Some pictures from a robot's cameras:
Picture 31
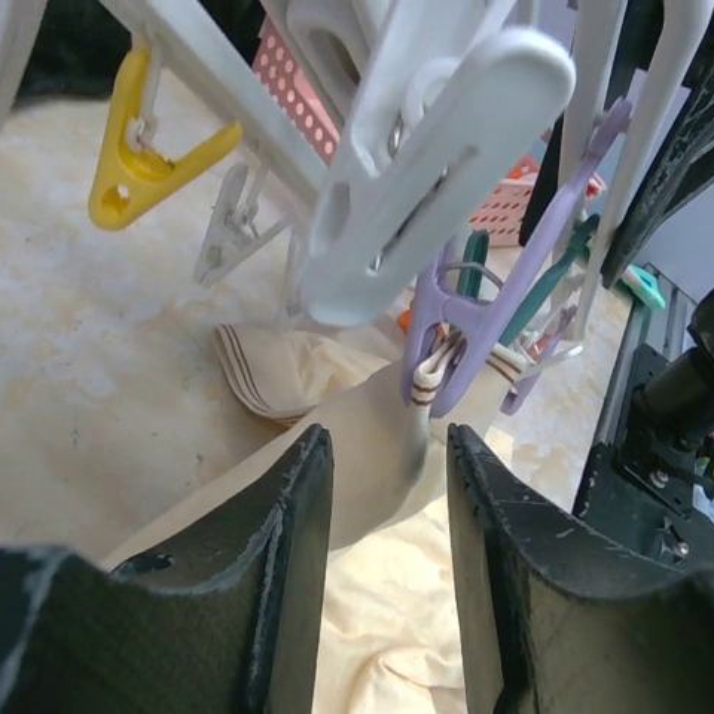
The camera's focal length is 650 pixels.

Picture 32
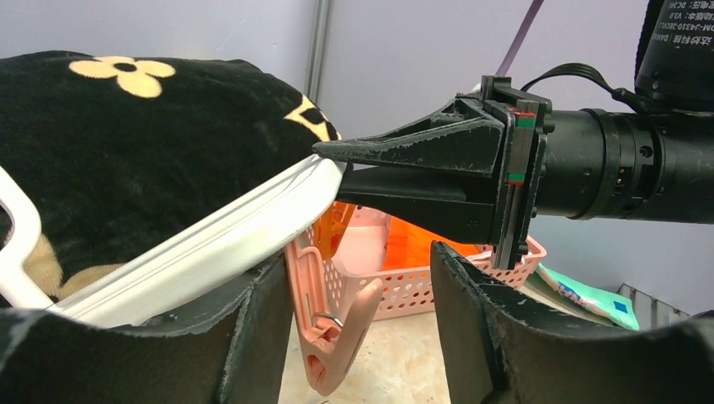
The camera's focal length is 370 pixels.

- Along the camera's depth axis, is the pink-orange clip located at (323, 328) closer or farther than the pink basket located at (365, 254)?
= closer
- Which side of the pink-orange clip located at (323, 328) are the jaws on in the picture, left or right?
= right
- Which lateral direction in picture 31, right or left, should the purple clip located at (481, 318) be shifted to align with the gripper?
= left
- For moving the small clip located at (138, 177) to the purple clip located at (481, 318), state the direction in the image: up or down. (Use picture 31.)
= down
